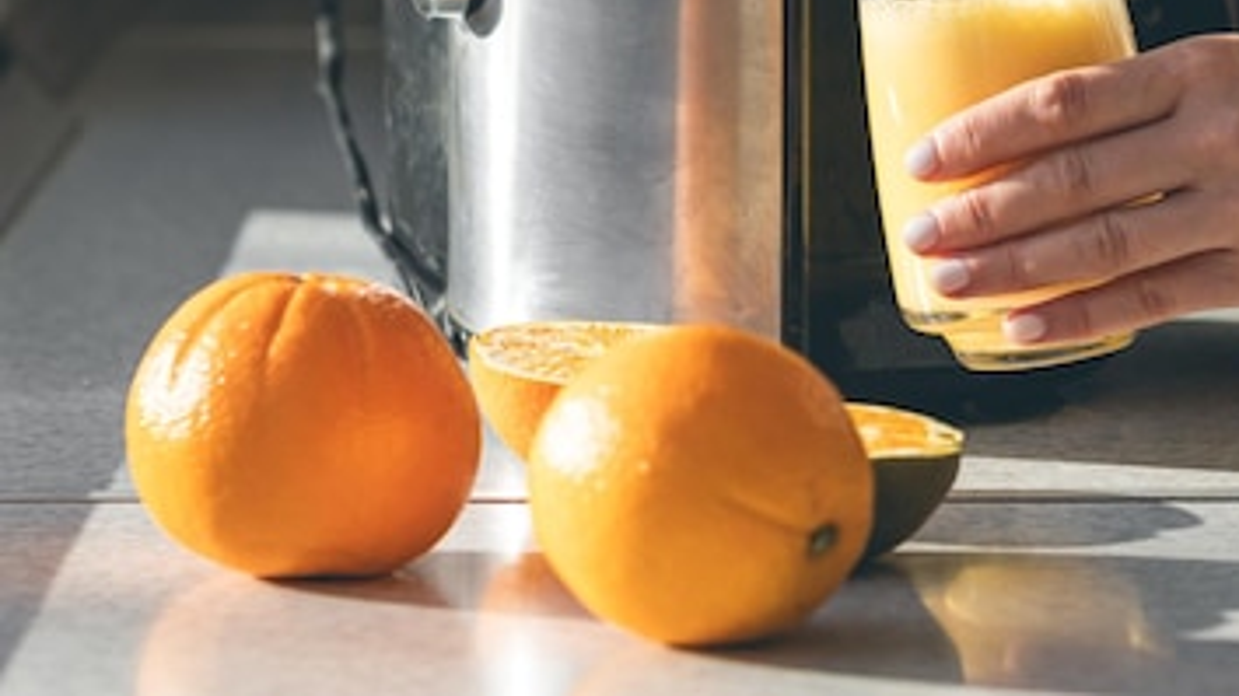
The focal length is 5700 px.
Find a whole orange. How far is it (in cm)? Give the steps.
Position in the image: (302, 428)
Edges: (127, 403), (477, 452)
Span in the image = sqrt((477 - 127)**2 + (452 - 403)**2) = 353 px
Real span ~ 8.8 cm
Depth = focal length * real span / span in the image = 5700 * 8.8 / 353 = 142.1 cm
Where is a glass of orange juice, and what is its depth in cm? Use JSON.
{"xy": [974, 47], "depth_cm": 147.5}
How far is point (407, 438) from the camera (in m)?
1.421
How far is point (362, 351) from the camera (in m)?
1.419
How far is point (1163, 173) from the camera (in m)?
1.496
